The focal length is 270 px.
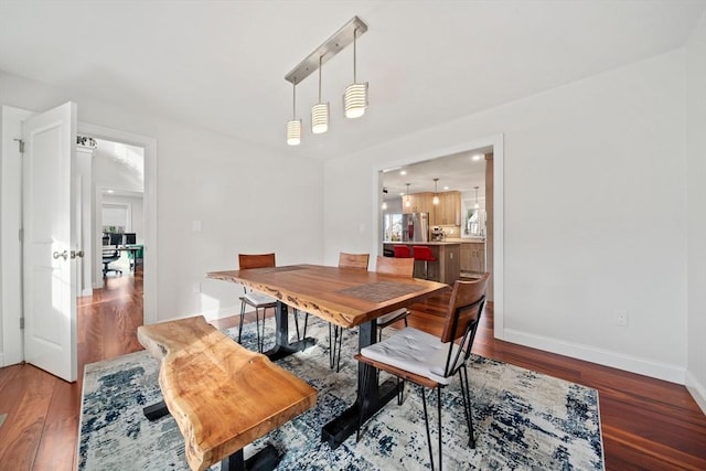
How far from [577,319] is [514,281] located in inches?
21.3

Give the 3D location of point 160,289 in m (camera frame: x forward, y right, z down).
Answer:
(2.96, -2.08, 0.58)

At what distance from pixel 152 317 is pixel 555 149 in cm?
425

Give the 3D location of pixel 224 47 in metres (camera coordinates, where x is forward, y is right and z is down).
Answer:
(1.88, -0.88, -1.29)

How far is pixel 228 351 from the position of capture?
53.0 inches

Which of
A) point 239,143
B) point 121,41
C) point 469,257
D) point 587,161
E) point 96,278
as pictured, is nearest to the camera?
point 121,41

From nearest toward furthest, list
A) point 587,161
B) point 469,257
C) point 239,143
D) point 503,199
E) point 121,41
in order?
point 121,41 < point 587,161 < point 503,199 < point 239,143 < point 469,257

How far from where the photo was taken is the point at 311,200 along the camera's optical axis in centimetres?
458

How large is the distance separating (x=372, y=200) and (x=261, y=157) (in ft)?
5.56

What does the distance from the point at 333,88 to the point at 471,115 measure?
1.52 meters

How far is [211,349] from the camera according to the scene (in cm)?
138

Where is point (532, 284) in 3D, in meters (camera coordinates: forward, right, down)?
(2.55, 1.67, 0.45)

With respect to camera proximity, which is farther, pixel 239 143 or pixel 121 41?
pixel 239 143

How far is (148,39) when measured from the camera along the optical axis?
1798 millimetres

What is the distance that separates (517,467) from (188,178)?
3.74 metres

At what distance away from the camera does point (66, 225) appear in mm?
1970

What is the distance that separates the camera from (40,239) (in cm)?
214

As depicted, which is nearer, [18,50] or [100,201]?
[18,50]

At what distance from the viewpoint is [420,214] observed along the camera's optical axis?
7773 mm

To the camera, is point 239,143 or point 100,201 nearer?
point 239,143

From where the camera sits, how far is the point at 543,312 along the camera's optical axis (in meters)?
2.48

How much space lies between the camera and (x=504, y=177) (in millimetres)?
2693

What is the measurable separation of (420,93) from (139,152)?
606 cm
